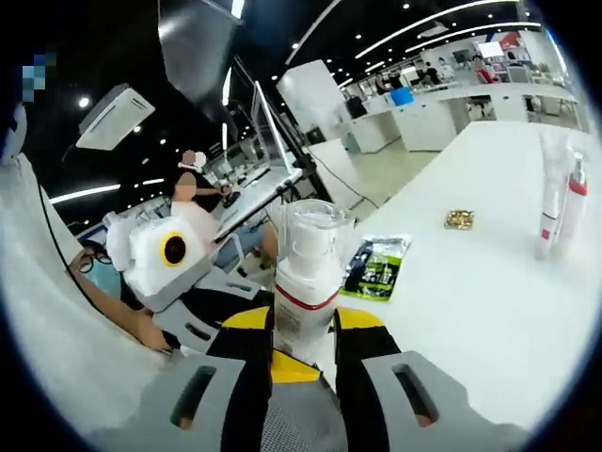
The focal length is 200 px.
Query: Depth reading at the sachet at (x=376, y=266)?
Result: approx. 0.341 m
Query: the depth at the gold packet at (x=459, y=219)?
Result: approx. 0.305 m
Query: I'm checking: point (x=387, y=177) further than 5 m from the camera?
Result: no
